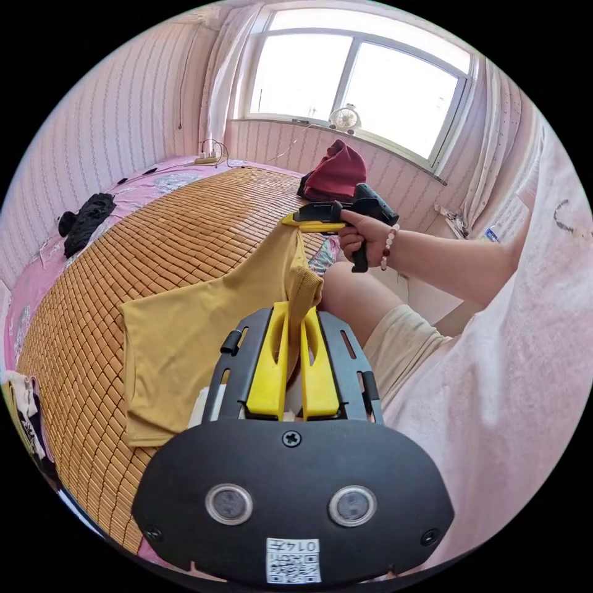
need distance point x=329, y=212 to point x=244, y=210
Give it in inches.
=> 15.8 inches
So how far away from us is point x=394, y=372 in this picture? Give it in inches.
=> 7.5 inches
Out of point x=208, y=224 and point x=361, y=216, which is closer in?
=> point x=361, y=216
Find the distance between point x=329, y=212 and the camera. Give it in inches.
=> 9.8 inches
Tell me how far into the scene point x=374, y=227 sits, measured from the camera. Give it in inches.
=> 9.1 inches
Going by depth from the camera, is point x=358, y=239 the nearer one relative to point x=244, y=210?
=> yes
